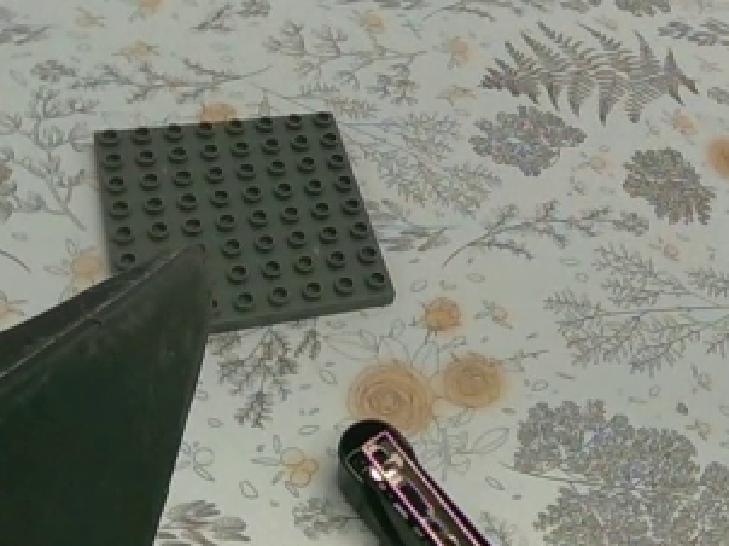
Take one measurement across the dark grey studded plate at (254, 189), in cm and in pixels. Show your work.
Actual span ≈ 12.4 cm
Opposite edges: (109, 238), (362, 203)
Span in the image = √((362 − 109)² + (238 − 203)²) = 255 px
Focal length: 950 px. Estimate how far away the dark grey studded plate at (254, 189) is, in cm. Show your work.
Depth = focal length × actual span / span in the image = 950 × 12.4 / 255 = 46.2 cm
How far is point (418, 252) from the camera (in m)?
0.50
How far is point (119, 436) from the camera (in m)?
0.11
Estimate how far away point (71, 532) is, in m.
0.10
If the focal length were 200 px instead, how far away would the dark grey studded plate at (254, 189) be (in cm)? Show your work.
Depth = focal length × actual span / span in the image = 200 × 12.4 / 255 = 9.7 cm
